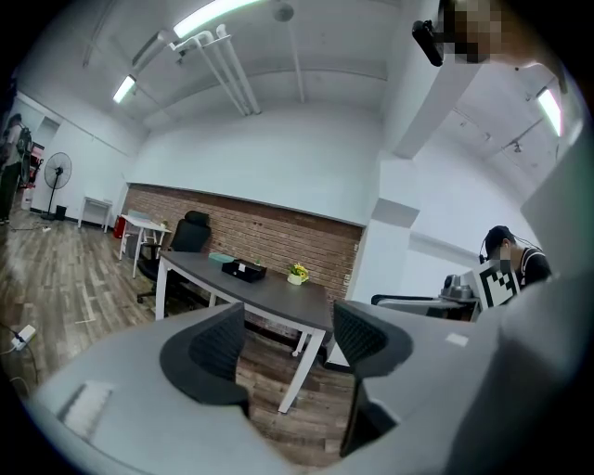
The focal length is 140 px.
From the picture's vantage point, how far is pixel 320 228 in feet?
4.703

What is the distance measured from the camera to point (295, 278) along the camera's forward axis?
1.142 meters

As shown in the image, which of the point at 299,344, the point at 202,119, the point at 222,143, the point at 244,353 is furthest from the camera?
the point at 202,119

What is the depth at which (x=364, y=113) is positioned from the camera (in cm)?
144.0

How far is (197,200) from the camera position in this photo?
1722mm

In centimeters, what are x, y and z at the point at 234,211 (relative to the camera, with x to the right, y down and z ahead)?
(-75.3, -29.5, 160.3)

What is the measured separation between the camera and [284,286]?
100.9 cm

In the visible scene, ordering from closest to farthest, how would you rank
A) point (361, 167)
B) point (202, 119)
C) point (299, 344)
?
1. point (299, 344)
2. point (361, 167)
3. point (202, 119)

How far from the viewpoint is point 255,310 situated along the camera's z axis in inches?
24.23

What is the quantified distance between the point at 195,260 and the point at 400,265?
1.727 metres

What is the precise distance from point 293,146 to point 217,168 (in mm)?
1012

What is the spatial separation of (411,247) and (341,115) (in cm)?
184.0

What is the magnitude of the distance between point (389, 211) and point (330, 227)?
1.910 feet

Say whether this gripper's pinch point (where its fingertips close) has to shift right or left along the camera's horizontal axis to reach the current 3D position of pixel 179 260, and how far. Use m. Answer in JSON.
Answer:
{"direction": "left", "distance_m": 0.805}

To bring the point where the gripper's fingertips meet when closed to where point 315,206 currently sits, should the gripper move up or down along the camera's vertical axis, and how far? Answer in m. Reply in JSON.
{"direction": "up", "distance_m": 0.336}

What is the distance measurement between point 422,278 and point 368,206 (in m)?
1.014

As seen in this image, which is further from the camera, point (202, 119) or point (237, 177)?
point (202, 119)

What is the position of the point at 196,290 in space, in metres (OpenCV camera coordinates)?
(-1.306, 0.726, 1.531)

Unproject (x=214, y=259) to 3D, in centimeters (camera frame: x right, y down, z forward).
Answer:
(-72.8, 21.4, 113.9)

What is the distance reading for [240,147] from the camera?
1579 mm

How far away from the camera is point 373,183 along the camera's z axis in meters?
1.232

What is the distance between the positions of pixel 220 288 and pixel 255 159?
147.0 cm

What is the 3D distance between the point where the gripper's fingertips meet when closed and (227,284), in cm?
75.3

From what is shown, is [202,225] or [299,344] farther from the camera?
[202,225]

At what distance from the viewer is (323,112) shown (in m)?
1.509

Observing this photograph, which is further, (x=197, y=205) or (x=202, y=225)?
(x=197, y=205)

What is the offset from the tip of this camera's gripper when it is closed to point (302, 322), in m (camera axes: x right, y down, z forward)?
(0.017, 0.340, 0.462)
